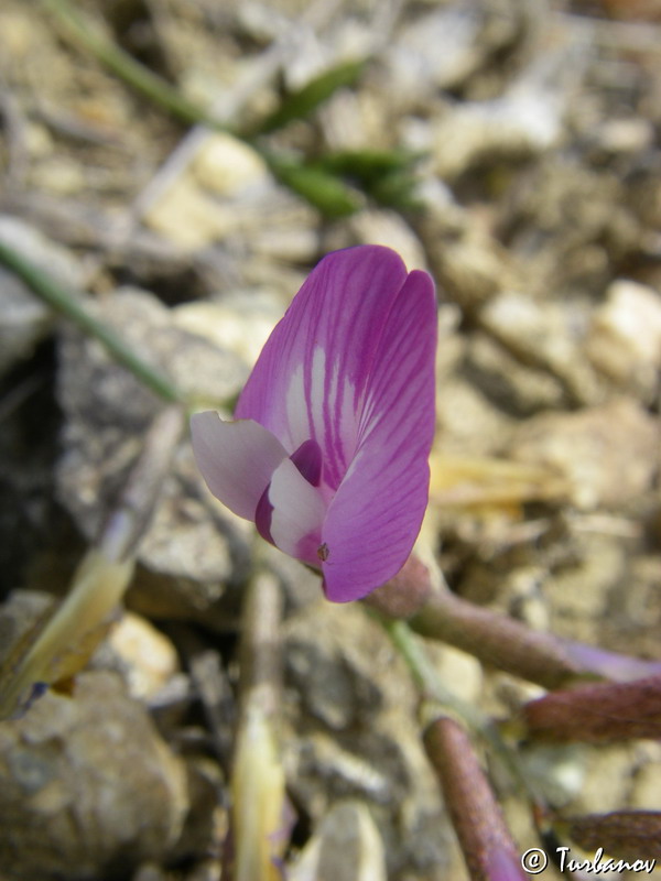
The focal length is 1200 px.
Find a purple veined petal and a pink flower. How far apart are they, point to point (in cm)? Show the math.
Purple veined petal: at (388, 453), depth ≈ 5.5 cm
Pink flower: at (337, 424), depth ≈ 6.1 cm
Gap in the image plane ≈ 0.3 cm
Depth gap = 6.1 − 5.5 = 0.6 cm
Straight-line distance = √(gap in the image plane² + depth gap²) = √(0.3² + 0.6²) = 0.7 cm
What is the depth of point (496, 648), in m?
0.07
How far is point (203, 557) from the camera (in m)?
0.09
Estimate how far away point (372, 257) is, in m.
0.06
